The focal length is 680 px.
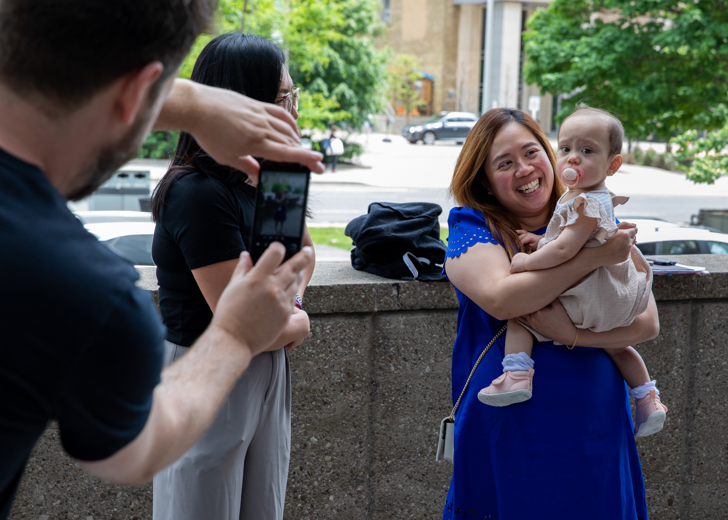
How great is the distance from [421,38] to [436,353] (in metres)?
59.6

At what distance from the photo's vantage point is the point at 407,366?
3455 mm

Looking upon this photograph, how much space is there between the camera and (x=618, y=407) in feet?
8.06

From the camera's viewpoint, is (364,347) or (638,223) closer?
(364,347)

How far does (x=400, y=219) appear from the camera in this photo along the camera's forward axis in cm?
333

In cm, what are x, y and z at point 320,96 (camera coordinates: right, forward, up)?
(-137, 2128, 509)

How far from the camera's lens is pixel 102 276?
3.45 feet

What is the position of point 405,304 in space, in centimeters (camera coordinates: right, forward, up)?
(21, 337, -22)

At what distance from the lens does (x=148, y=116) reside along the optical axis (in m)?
1.20

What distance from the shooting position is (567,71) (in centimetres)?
1752

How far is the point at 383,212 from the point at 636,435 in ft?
4.87

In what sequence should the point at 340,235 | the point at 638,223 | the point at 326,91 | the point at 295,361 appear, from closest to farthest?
the point at 295,361 → the point at 638,223 → the point at 340,235 → the point at 326,91

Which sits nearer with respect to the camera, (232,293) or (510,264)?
(232,293)

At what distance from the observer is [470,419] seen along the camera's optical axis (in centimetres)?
251

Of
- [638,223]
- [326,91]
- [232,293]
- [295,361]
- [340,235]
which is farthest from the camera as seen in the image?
[326,91]

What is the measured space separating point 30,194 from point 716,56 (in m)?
16.2

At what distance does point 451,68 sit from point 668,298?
2277 inches

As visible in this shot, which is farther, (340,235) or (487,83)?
(487,83)

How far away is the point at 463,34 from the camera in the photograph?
2317 inches

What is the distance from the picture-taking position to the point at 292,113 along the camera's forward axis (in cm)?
243

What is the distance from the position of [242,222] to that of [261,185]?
0.70 m

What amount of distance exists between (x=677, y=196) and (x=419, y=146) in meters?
20.5

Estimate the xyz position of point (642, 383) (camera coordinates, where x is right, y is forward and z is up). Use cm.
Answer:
(107, 262, -47)
